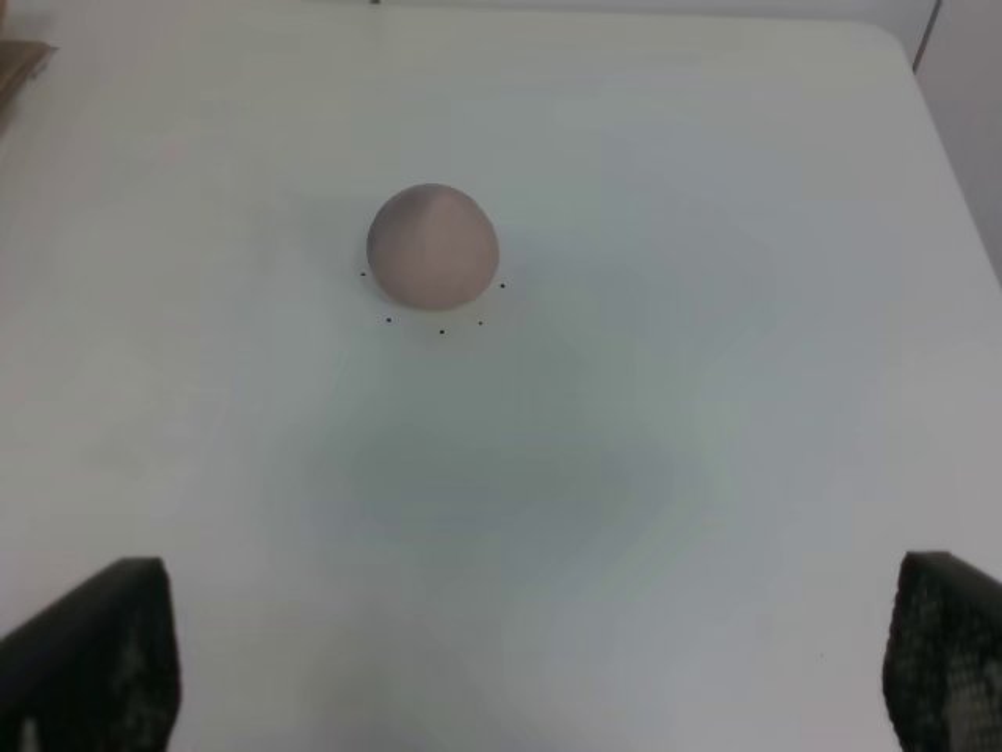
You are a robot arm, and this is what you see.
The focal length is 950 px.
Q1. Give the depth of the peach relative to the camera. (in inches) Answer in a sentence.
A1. The depth is 18.4 inches.

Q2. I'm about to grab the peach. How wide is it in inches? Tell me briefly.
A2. 2.7 inches or so.

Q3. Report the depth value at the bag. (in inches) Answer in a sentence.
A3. That's 22.7 inches.

